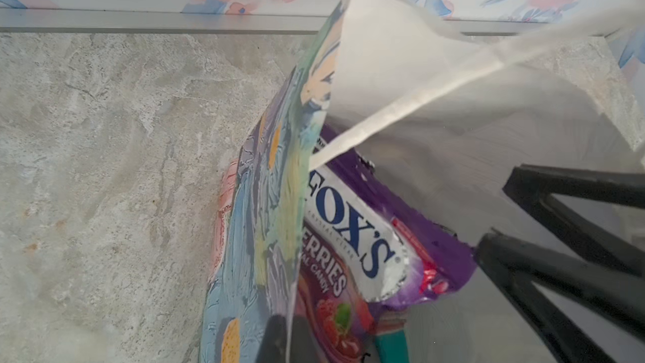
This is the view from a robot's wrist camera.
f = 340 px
**Which way is the purple packet located at column 360, row 243 from the gripper, left or right?**
Right

**How far must I push the gripper forward so the fingertips line up with the purple packet located at column 360, row 243?**
6 centimetres

